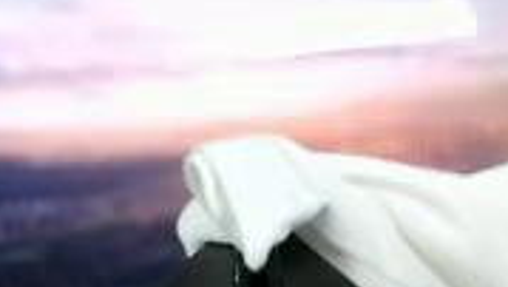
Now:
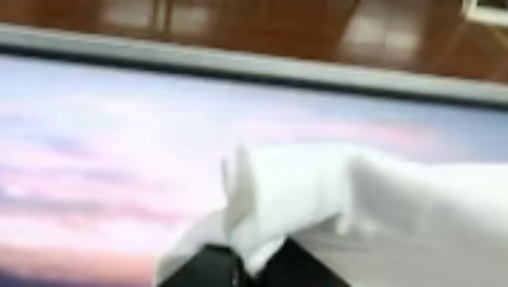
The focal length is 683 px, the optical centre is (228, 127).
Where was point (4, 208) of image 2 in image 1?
[9, 88]
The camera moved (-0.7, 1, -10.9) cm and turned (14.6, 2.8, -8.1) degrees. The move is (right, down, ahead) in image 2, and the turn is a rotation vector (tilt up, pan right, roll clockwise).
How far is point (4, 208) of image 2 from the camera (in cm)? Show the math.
Match in image 1: (9, 88)
Lens distortion: small
With the camera's turn undone = (9, 88) rotated by (-14.6, -2.8, 8.1) degrees = (-36, 230)
Parallax in x = -36 - 4 = -40 px
Pixels from centre = -36 - 228 = -264 px
Depth = (focal length × move right - pixels from centre × move ahead) / parallax = (683 × (-0.7) - (-264) × (-10.9)) / (-40) = (-478.1 - 2877.6) / (-40) = -3355.7 / (-40) = 83.9 cm
